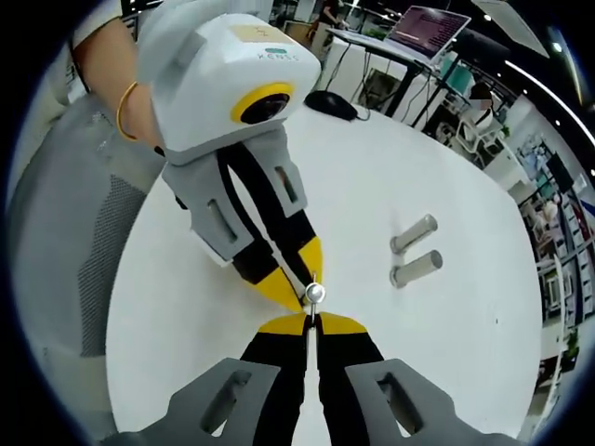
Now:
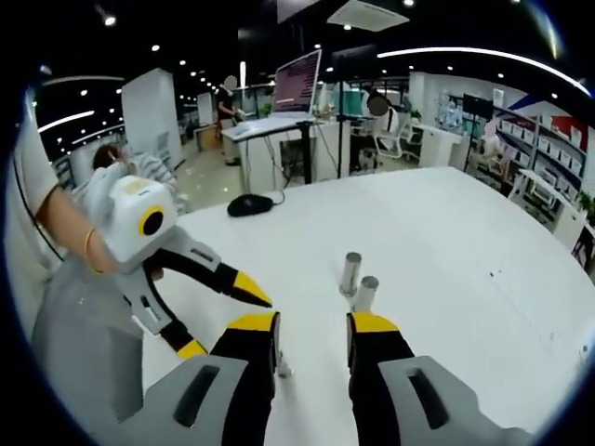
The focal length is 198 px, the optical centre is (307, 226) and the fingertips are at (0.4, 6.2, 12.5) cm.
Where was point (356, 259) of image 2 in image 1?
[432, 225]
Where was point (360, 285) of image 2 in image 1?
[422, 254]
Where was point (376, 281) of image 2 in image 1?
[441, 260]
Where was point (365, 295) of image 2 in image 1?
[422, 268]
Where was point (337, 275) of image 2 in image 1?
[395, 227]
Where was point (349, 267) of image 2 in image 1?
[419, 228]
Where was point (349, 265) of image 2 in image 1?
[420, 226]
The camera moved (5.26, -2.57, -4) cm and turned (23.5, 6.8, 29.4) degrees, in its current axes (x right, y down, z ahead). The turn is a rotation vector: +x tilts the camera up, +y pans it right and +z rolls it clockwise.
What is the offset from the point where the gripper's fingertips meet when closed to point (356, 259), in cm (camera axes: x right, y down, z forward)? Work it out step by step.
Match in image 1: (432, 225)
Lens distortion: too large to triangulate
Estimated depth ≈ 22.3 cm
Right of the camera ≈ 5.7 cm
Down from the camera ≈ 3.8 cm
Offset = (right, down, depth) - fingertips = (5.7, 3.8, 22.3) - (0.4, 6.2, 12.5) = (5.3, -2.4, 9.8) cm
Between the fingers? no
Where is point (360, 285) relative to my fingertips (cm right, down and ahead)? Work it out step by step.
Match in image 1: (422, 254)
Lens distortion: too large to triangulate
Estimated depth ≈ 20.2 cm
Right of the camera ≈ 5.7 cm
Down from the camera ≈ 6.3 cm
Offset = (right, down, depth) - fingertips = (5.7, 6.3, 20.2) - (0.4, 6.2, 12.5) = (5.3, 0.1, 7.7) cm
Between the fingers? no
